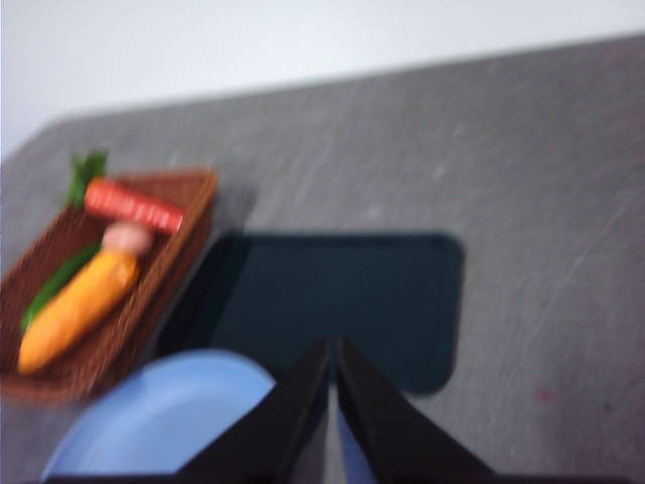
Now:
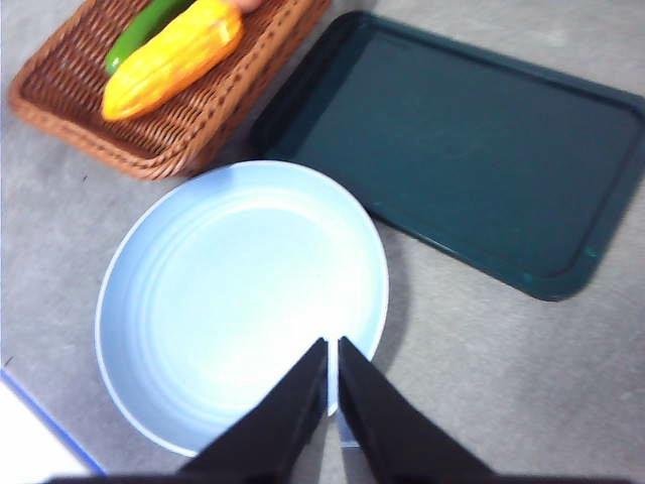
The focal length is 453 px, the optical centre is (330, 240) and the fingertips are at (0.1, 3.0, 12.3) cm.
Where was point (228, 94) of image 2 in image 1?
[128, 318]
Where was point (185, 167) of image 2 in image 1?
[98, 386]
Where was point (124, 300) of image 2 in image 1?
out of view
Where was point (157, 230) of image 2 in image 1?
[82, 450]
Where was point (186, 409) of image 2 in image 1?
out of view
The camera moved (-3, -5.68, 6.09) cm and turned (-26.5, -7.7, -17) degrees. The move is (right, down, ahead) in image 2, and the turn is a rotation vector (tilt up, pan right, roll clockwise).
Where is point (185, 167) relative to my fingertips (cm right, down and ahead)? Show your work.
In image 1: (98, 386)
Lens distortion: small
Without the rotation = (98, 386) rotated by (26.5, 7.7, 17) degrees = (172, 111)
Parallax in y = 111 - 167 = -56 px
Pixels from centre = 111 - 240 = -129 px
Depth = (focal length * move down - pixels from centre * move ahead) / parallax = (453 * (-5.68) - (-129) * 6.09) / (-56) = (-2573.04 - (-785.61)) / (-56) = -1787.43 / (-56) = 31.9 cm
Right of the camera = (x - centre x) * depth / focal length = (185 - 330) * 31.9 / 453 = -10.2 cm
Down from the camera = (y - centre y) * depth / focal length = (167 - 240) * 31.9 / 453 = -5.1 cm
Offset = (right, down, depth) - fingertips = (-10.2, -5.1, 31.9) - (0.1, 3.0, 12.3) = (-10.3, -8.1, 19.6) cm
Would the fingertips close on that exact spot? no
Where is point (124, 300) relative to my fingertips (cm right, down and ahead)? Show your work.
In image 1: out of view, so can't triangulate
Depth ~ 31.7 cm
Right of the camera = (x - centre x) * depth / focal length = (124 - 330) * 31.7 / 453 = -14.4 cm
Down from the camera = (y - centre y) * depth / focal length = (300 - 240) * 31.7 / 453 = 4.2 cm
Offset = (right, down, depth) - fingertips = (-14.4, 4.2, 31.7) - (0.1, 3.0, 12.3) = (-14.5, 1.2, 19.4) cm
Would the fingertips close on that exact spot? no
